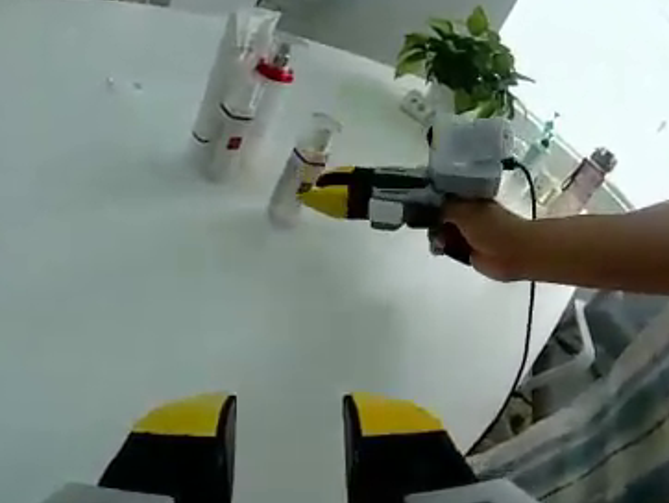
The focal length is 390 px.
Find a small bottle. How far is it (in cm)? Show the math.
Position in the image: (305, 165)
Endpoints: (275, 224), (329, 116)
Apparent span = √((329 - 275)² + (224 - 116)²) = 121 px
Real span ≈ 12.3 cm
Distance from the camera = focal length × real span / apparent span = 390 × 12.3 / 121 = 39.6 cm
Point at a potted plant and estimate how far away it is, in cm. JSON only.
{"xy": [464, 61], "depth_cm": 91.0}
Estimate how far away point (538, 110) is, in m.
1.989
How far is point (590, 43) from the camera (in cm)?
164.0
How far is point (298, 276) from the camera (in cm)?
35.8
